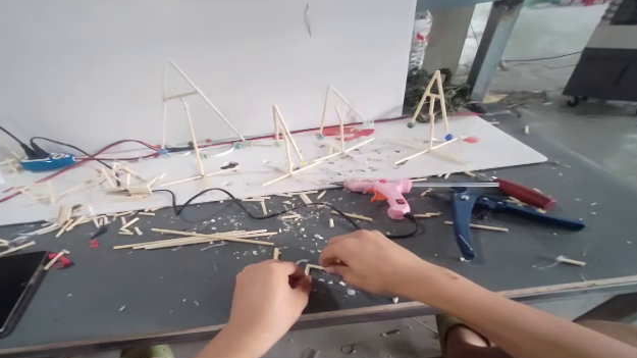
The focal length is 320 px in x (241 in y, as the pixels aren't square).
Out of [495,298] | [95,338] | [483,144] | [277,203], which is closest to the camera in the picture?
[495,298]

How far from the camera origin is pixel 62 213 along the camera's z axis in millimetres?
534

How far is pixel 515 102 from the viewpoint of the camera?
3060mm

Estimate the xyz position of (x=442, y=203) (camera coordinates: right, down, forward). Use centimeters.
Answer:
(18.4, 5.2, 50.7)

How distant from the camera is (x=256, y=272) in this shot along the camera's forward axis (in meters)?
0.302

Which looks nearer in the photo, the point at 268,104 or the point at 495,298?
the point at 495,298

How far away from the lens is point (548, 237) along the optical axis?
0.431m

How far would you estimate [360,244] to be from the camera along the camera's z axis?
0.320 metres

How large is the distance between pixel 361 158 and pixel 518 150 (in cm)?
27.5

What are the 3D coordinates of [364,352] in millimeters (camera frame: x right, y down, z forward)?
(146, 708, 905)

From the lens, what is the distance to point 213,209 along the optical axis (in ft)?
1.737

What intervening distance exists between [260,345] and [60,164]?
74.3 cm

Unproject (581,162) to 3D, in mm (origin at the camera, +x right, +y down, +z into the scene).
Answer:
(460, -31, 637)

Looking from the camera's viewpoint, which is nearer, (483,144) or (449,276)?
(449,276)

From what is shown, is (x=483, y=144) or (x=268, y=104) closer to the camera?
(x=483, y=144)

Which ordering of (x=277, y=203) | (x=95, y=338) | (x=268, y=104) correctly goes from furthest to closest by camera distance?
1. (x=268, y=104)
2. (x=277, y=203)
3. (x=95, y=338)

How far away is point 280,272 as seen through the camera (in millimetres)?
303

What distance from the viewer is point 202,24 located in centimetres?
71.0

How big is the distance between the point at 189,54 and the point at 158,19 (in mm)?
91

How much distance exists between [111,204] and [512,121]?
0.838 m

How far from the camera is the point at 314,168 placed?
0.621 metres

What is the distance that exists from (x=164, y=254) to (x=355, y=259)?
0.932 ft

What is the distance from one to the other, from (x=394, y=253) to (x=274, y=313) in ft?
0.456
